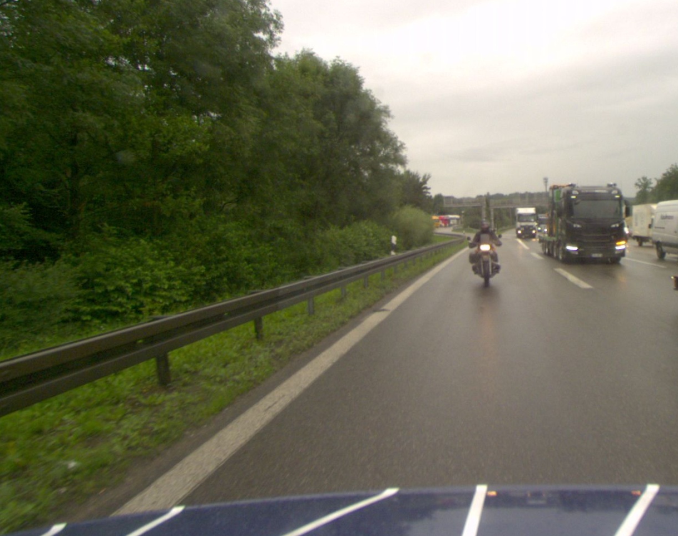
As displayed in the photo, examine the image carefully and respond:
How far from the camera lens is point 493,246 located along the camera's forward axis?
12.9 meters

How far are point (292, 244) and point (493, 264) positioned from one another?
1093 cm

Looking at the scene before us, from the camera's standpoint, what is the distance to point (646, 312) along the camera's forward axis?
834 centimetres

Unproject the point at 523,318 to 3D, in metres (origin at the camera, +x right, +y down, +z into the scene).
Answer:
(3.36, 0.94, 8.79)

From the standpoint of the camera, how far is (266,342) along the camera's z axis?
23.5 feet

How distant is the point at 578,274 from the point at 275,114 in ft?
42.2

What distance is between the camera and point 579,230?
60.0 feet

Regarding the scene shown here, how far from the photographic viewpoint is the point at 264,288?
1869 centimetres

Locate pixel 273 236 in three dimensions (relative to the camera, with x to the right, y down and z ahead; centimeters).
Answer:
(-208, -114, 1962)

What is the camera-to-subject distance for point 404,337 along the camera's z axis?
7.94m

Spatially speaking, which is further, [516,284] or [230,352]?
[516,284]

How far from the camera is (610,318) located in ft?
26.5

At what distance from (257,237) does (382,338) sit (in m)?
11.3

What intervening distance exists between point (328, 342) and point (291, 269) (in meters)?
13.7

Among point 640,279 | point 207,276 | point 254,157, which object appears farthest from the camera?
point 254,157

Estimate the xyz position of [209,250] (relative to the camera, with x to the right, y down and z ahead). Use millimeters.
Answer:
(-3395, -537, 16094)

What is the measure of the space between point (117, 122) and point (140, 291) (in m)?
4.01

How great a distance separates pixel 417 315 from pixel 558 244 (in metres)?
13.3

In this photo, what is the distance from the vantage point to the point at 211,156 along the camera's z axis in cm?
1567

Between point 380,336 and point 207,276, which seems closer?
point 380,336

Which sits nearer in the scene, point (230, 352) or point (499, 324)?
point (230, 352)

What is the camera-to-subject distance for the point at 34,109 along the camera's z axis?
38.5 ft

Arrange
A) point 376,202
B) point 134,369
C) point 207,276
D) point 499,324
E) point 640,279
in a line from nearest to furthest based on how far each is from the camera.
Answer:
point 134,369
point 499,324
point 640,279
point 207,276
point 376,202
